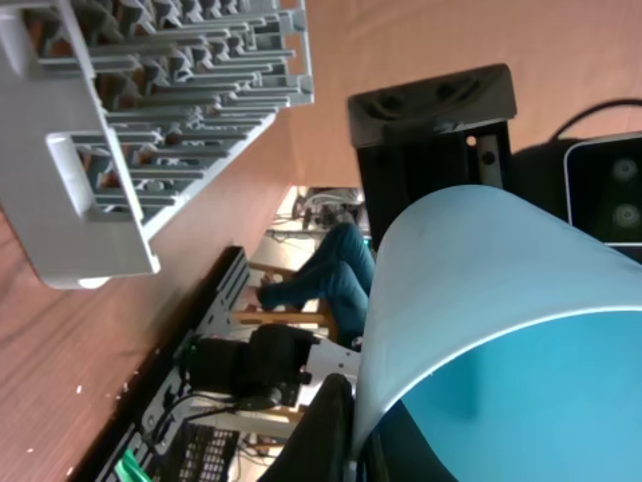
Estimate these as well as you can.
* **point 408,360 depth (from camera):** 65 mm
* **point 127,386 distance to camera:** 454 mm
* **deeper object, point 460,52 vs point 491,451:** point 460,52
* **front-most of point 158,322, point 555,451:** point 555,451
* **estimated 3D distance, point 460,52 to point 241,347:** 627 mm
